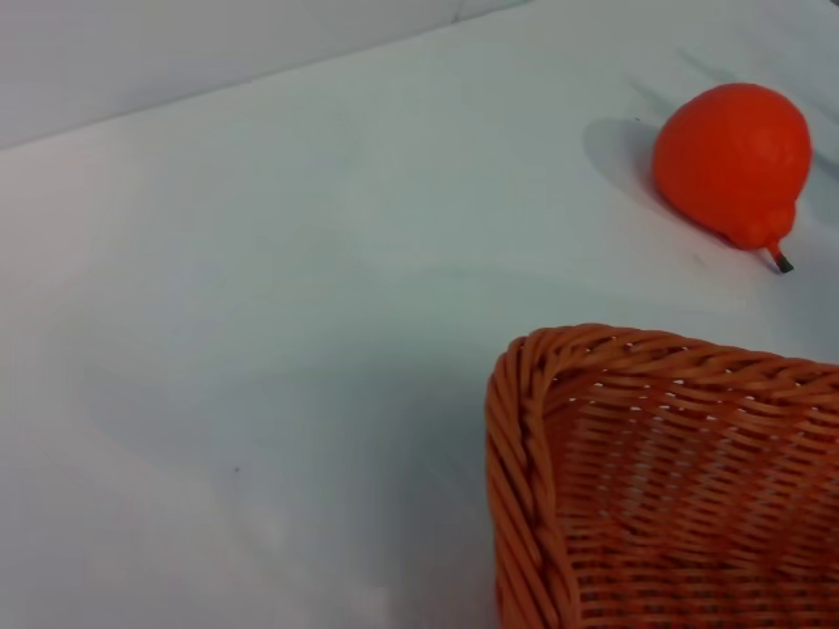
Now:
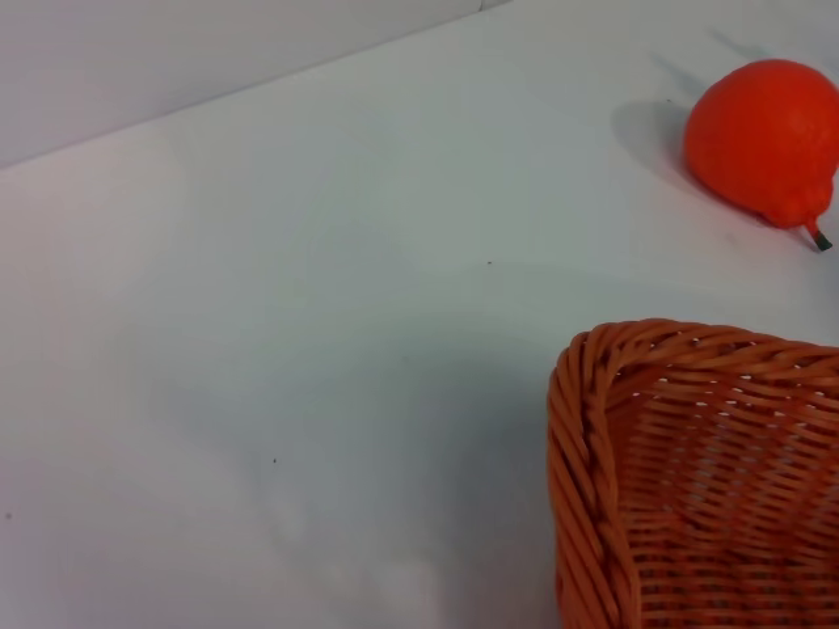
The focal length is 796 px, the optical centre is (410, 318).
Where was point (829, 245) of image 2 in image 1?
[790, 268]
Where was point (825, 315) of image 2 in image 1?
[784, 336]
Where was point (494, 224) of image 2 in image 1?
[463, 236]
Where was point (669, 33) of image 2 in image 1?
[639, 53]
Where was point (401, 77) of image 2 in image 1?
[374, 85]
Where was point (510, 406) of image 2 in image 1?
[474, 419]
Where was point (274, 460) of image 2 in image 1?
[233, 469]
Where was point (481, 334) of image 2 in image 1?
[447, 346]
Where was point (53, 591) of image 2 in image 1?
out of view
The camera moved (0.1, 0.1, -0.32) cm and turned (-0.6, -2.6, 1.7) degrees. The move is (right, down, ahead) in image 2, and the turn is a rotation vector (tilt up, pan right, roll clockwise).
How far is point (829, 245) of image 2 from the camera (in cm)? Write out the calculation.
In image 1: (790, 268)
Lens distortion: small
Without the rotation = (790, 268) rotated by (0.6, 2.6, -1.7) degrees = (834, 246)
Disparity in x = 834 - 829 = 5 px, too small to triangulate
Depth ≈ 41.6 cm
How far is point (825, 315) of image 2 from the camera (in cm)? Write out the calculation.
In image 1: (784, 336)
Lens distortion: small
Without the rotation = (784, 336) rotated by (0.6, 2.6, -1.7) degrees = (829, 316)
Disparity in x = 829 - 825 = 4 px, too small to triangulate
Depth ≈ 39.5 cm
